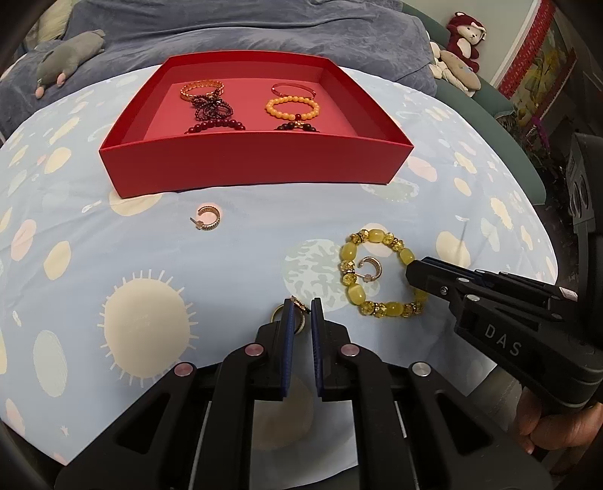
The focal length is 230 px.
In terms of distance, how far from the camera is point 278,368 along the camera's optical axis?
0.239 ft

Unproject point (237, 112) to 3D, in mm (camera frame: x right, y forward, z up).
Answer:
(-71, 220, 146)

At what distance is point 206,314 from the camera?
11.9cm

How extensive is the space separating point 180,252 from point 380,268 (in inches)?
5.30

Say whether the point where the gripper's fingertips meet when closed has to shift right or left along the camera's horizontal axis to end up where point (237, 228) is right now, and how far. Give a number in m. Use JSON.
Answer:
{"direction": "left", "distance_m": 0.042}

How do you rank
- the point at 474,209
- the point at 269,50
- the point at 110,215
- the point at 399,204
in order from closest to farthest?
the point at 110,215, the point at 399,204, the point at 474,209, the point at 269,50

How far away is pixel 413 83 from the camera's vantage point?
84.9 cm

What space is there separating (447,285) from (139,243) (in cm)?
19.5

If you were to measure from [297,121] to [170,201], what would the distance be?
163mm

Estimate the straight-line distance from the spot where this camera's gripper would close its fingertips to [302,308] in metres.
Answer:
0.004

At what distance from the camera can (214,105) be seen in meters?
0.21

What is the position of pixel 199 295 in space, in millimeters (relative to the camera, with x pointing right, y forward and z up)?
(-60, 124, -30)

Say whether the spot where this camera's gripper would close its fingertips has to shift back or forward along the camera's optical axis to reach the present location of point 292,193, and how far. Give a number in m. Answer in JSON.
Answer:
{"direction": "forward", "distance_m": 0.045}

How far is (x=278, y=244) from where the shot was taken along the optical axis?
0.15m

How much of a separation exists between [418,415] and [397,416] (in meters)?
0.01

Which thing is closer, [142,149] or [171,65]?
[142,149]

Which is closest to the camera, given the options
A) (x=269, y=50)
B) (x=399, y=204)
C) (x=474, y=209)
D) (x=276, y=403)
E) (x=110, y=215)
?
(x=276, y=403)

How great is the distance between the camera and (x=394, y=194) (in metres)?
0.20

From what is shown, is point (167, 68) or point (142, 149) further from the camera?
point (167, 68)

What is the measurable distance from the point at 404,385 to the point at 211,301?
10.7cm

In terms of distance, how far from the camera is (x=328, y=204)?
17.9 centimetres

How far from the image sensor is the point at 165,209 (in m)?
0.14

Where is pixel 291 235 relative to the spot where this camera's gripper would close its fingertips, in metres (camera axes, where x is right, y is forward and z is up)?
(-0.007, 0.027, 0.042)

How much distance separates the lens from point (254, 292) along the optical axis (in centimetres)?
13.3

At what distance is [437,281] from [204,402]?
13.5cm

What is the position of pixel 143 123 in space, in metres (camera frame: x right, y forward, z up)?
(-0.158, 0.167, 0.120)

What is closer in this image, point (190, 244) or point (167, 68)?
point (190, 244)
